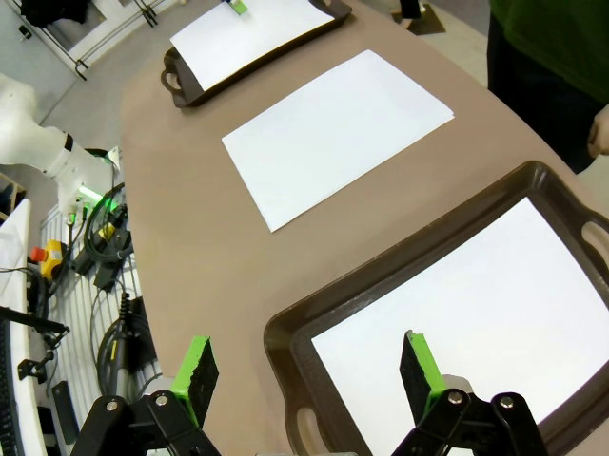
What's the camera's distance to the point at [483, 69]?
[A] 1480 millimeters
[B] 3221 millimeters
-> [A]
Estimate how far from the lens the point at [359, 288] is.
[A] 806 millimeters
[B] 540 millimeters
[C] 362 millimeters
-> [C]
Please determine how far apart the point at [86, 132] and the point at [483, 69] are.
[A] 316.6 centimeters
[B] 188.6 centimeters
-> [A]
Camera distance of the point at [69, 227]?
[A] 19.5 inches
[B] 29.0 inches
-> [B]
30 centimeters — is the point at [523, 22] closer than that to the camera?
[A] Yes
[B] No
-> [B]
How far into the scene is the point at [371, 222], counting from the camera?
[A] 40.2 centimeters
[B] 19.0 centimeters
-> [A]
